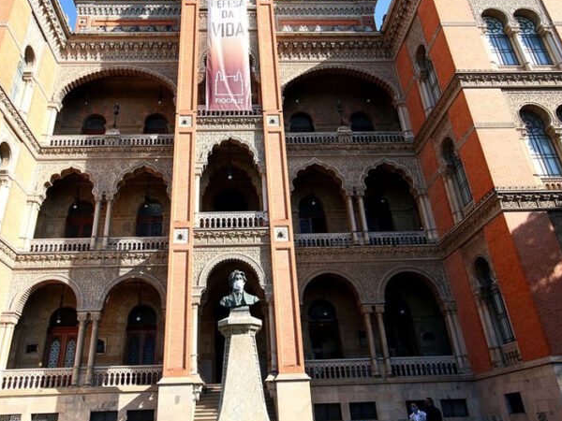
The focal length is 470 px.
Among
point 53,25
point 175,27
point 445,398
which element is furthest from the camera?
point 175,27

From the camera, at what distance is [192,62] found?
748 inches

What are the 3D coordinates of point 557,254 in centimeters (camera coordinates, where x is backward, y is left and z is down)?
(-1365, -767, 119)

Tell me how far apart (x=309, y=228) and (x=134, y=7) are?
50.7ft

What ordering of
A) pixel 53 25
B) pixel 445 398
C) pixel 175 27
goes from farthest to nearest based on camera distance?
1. pixel 175 27
2. pixel 53 25
3. pixel 445 398

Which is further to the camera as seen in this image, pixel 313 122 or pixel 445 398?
pixel 313 122

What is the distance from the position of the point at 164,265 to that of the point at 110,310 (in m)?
3.38

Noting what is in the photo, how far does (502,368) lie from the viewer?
14.6 meters

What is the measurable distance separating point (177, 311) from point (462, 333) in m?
9.91

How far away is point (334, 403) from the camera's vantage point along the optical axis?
1581 cm

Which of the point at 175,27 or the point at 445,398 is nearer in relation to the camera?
the point at 445,398

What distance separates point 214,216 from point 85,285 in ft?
17.3

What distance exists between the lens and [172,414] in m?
13.5

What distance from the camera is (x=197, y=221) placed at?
1663cm

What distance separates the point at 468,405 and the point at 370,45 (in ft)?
51.2

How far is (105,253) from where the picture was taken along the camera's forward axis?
17.1 m

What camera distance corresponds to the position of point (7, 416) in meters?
14.5

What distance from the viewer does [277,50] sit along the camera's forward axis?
2107 centimetres

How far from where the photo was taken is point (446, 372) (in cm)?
1663

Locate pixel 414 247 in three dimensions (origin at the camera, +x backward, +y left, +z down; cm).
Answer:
(-1828, -503, 138)

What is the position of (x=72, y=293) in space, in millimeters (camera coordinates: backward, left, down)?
(-18428, 8259, 3267)

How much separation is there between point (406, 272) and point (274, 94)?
859cm

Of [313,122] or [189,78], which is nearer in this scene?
[189,78]
